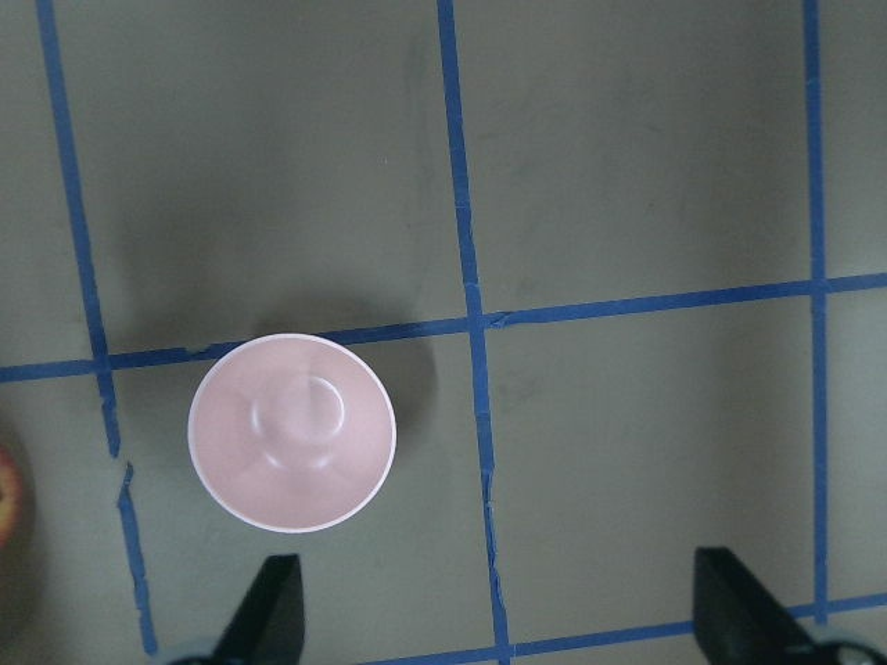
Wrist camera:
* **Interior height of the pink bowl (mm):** 47 millimeters
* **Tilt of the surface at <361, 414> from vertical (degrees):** 49°
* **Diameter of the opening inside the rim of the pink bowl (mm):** 112 millimeters
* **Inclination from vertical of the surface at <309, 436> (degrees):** 85°
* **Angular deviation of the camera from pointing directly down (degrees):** 7°
